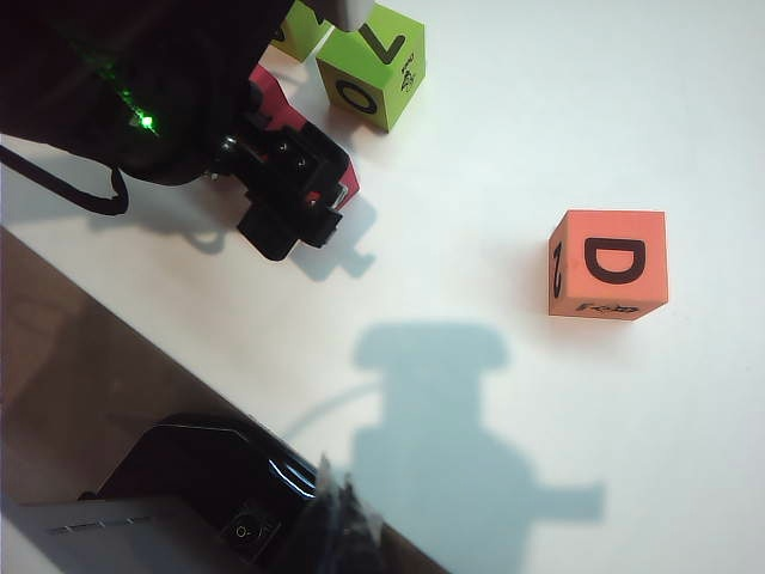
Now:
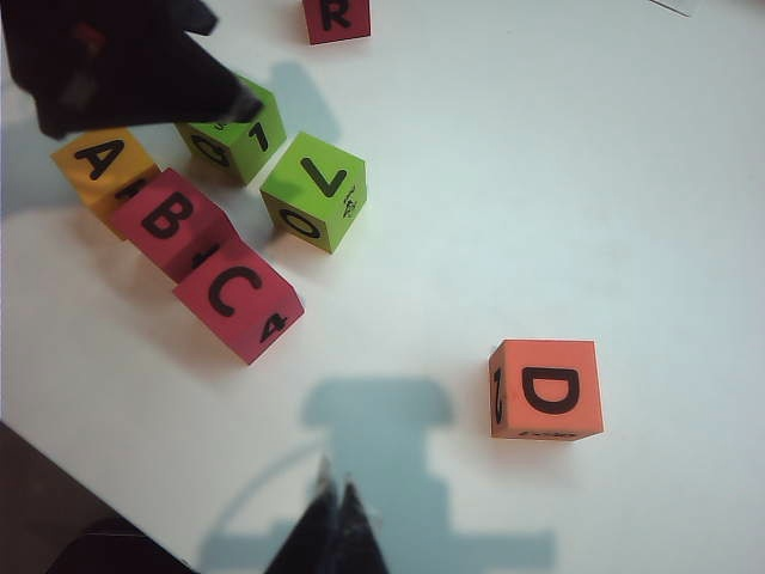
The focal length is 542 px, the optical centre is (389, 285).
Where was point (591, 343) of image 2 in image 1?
[660, 214]
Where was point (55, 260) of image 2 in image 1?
hidden
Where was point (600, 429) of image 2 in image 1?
[666, 300]
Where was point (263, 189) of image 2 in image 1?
[319, 57]
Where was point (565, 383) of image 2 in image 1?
[631, 253]
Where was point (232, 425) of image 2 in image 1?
[292, 296]
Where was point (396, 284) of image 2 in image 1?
[454, 162]
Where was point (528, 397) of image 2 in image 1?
[590, 267]
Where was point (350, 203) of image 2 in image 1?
[409, 75]
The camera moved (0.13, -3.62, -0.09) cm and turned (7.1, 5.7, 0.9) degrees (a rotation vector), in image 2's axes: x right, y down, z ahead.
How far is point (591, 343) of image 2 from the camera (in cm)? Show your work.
Match in image 1: (660, 214)
Lens distortion: small
Without the rotation = (660, 214) rotated by (-7.1, -5.7, -0.9) degrees = (593, 280)
Parallax in y = 280 - 343 = -63 px
Pixels from centre = 280 - 285 = -5 px
Depth = (focal length * move down - pixels from centre * move ahead) / parallax = (542 * (-3.62) - (-5) * (-0.09)) / (-63) = (-1962.04 - 0.45) / (-63) = -1962.49 / (-63) = 31.2 cm
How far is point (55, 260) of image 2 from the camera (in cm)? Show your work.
Match in image 1: hidden, so can't triangulate
Estimated depth ≈ 38.1 cm
